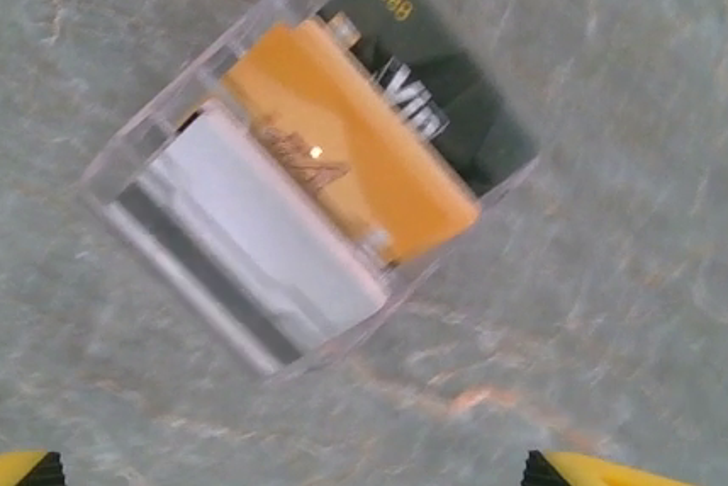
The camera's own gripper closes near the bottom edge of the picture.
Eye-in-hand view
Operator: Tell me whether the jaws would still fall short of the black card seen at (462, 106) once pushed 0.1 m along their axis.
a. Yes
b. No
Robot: a. Yes
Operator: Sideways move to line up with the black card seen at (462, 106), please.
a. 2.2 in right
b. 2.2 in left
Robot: a. 2.2 in right
